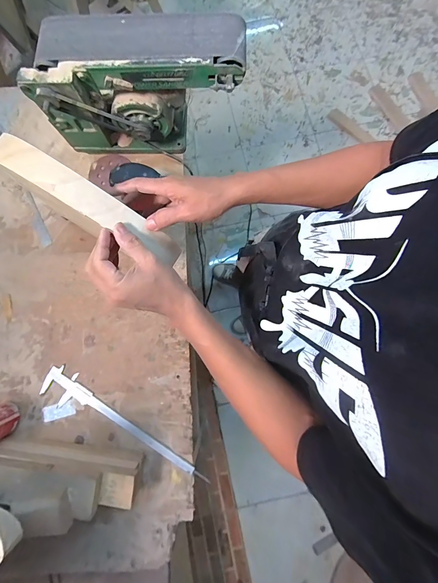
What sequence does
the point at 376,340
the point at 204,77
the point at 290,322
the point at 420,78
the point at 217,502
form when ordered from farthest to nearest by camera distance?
the point at 420,78 → the point at 217,502 → the point at 204,77 → the point at 290,322 → the point at 376,340

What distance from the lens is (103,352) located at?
730mm

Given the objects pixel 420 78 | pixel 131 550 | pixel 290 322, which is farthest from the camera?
pixel 420 78

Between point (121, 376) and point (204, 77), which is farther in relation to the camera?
point (121, 376)

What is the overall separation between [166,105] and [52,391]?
0.707 meters

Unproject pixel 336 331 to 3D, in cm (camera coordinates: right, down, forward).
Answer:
(10.9, 3.3, 28.9)

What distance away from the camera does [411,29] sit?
158.8 centimetres

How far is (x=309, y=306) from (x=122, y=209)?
26.0 cm

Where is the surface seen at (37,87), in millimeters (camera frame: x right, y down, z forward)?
(-346, -390, 495)

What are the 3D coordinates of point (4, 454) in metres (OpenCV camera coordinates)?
(-0.437, 0.318, 0.652)

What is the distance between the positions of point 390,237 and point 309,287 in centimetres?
11.5

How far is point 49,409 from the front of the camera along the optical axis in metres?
0.725

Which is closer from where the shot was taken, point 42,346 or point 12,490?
point 12,490

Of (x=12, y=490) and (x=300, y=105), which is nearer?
(x=12, y=490)

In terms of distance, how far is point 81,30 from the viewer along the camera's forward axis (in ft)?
1.546

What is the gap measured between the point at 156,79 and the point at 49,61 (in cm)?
20.0

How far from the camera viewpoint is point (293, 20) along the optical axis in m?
1.533

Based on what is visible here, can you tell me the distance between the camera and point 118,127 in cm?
63.2

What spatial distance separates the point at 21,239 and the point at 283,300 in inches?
27.43

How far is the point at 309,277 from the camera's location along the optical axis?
36.1cm

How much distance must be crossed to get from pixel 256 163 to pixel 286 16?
98.1 cm

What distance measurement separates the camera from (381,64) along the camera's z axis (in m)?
1.571

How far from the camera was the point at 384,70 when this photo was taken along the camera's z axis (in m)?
1.563
